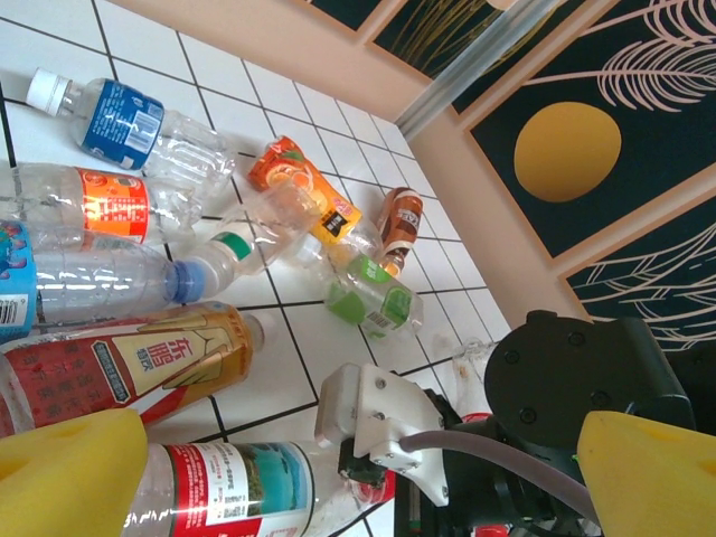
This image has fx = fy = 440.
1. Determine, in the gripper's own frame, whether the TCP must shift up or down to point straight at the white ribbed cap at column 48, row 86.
Up.
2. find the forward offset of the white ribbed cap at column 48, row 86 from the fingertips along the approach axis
28.6 cm.
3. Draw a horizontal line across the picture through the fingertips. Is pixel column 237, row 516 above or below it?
Below.
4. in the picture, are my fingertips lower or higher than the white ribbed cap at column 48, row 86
Lower.
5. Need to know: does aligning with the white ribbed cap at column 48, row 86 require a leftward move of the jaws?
Yes.
